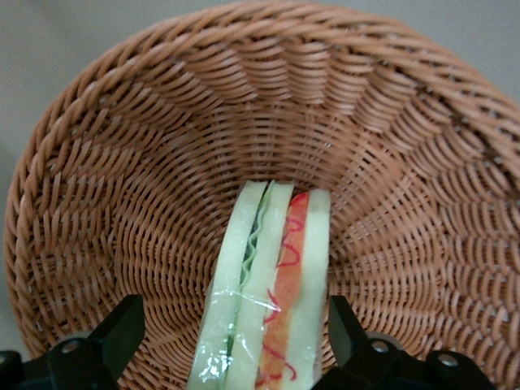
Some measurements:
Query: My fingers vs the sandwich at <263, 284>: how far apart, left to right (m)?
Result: right by 0.013 m
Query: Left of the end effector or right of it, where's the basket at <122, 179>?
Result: left
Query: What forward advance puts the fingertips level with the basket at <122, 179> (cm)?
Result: 4.4 cm
